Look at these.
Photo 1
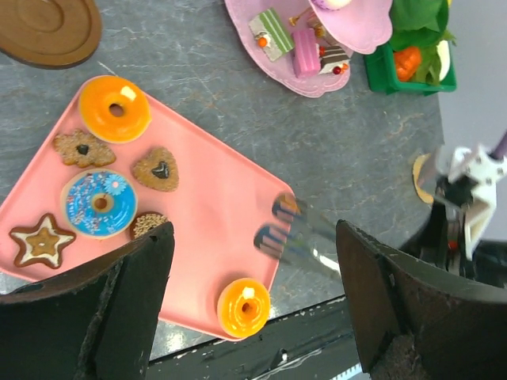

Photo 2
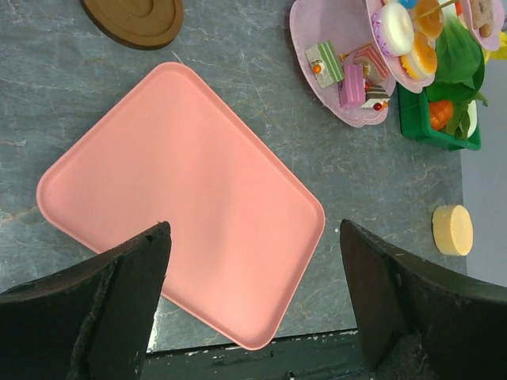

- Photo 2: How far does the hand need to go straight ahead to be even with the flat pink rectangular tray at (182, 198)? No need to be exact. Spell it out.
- Fourteen centimetres
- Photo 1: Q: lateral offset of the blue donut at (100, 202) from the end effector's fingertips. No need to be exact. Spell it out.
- Left by fifteen centimetres
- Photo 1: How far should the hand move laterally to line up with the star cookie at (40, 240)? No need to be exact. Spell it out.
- Left by twenty centimetres
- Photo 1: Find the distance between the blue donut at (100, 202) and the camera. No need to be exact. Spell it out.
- Thirty centimetres
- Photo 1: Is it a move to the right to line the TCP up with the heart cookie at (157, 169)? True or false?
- False
